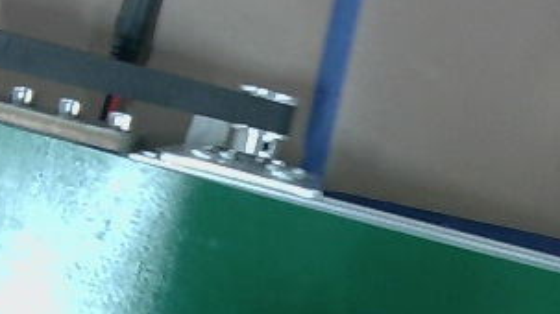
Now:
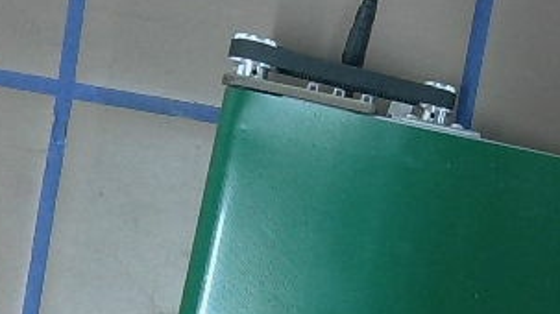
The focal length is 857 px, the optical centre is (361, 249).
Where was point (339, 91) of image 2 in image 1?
[70, 105]
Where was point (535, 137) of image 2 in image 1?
[433, 171]
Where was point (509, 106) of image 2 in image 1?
[393, 120]
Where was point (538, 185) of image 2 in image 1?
[421, 289]
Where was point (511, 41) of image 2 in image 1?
[401, 12]
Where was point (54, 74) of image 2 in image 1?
out of view
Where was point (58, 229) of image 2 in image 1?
out of view
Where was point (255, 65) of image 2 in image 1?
out of view
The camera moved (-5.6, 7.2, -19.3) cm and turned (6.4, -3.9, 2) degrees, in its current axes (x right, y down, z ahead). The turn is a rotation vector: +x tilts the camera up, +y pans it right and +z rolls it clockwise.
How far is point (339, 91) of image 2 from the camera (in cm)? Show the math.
Same point in image 1: (70, 105)
Lens distortion: small
Corrected for the turn = (70, 105) rotated by (-6.4, 3.9, -2) degrees = (134, 213)
Parallax in x = 134 - 339 = -205 px
Pixels from centre = 134 - 361 = -227 px
Depth = (focal length * move right - pixels from centre * move ahead) / parallax = (857 * (-5.6) - (-227) * (-19.3)) / (-205) = (-4799.2 - 4381.1) / (-205) = -9180.3 / (-205) = 44.8 cm
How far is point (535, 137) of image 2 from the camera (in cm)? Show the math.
Same point in image 1: (433, 171)
Lens distortion: small
Corrected for the turn = (433, 171) rotated by (-6.4, 3.9, -2) degrees = (491, 263)
Parallax in y = 263 - 137 = 126 px
Pixels from centre = 263 - 249 = 14 px
Depth = (focal length * move down - pixels from centre * move ahead) / parallax = (857 * 7.2 - 14 * (-19.3)) / 126 = (6170.4 - (-270.2)) / 126 = 6440.6 / 126 = 51.1 cm
